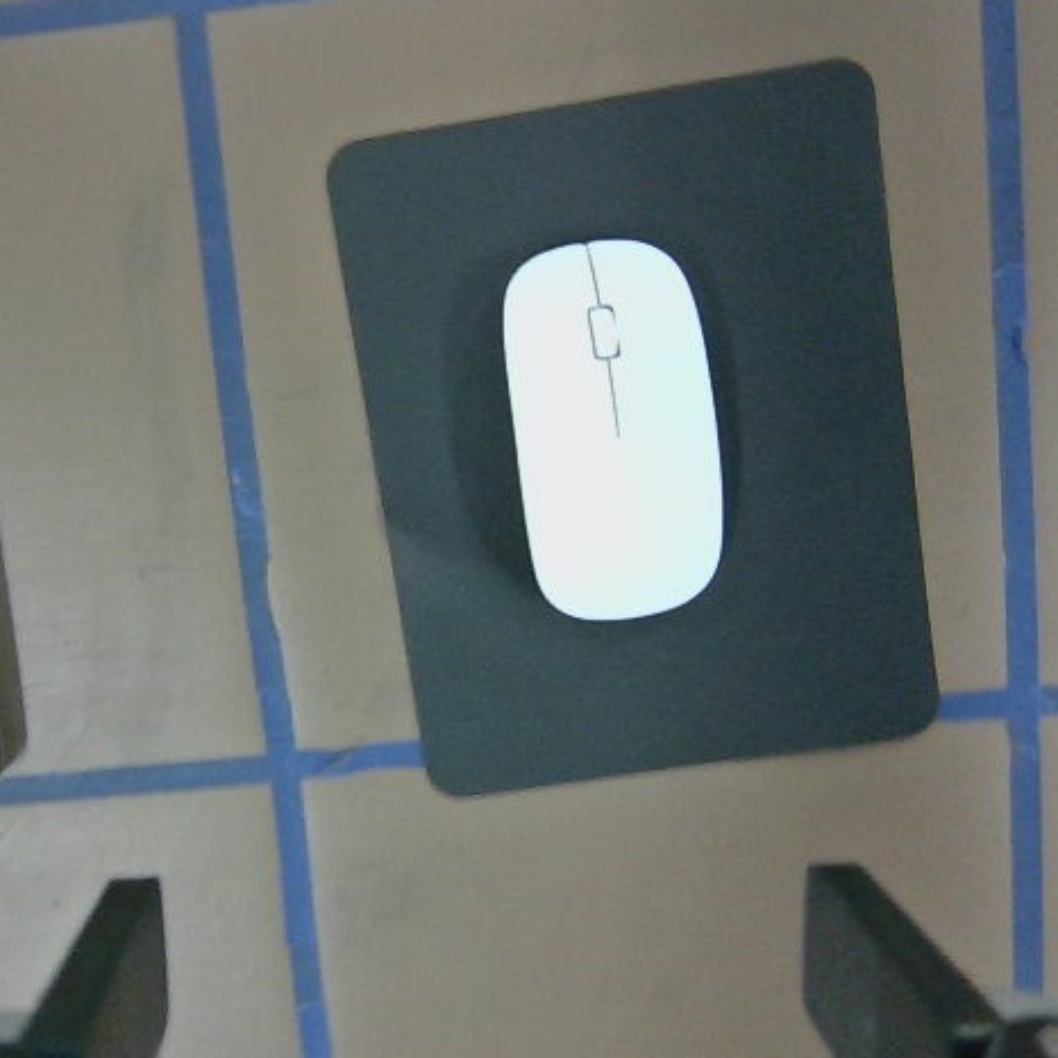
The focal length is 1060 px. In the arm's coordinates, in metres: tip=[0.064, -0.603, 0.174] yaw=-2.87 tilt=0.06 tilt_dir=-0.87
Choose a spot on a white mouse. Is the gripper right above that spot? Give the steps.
White mouse: pixel (609, 382)
Where the gripper would land: (452, 661)
Gap right in the image ≈ 0.046 m
Gap up in the image ≈ 0.086 m
Image right, in the arm's axes = (cos(yaw), sin(yaw)) = (cos(-2.87), sin(-2.87)) = (-0.963, -0.268)
Image up, in the arm's axes = (-sin(yaw), cos(yaw)) = (0.268, -0.963)
Move = gap right * image right + gap up * image up = 0.046 * (-0.963, -0.268) + 0.086 * (0.268, -0.963) = (-0.021, -0.095) m
New position = tip + move = (0.064, -0.603) + (-0.021, -0.095) = (0.043, -0.698) m
Length of the move = sqrt((-0.021)^2 + (-0.095)^2) = 0.097 m
Lined up (within 0.02 m)? 0.097 >= 0.02, so no
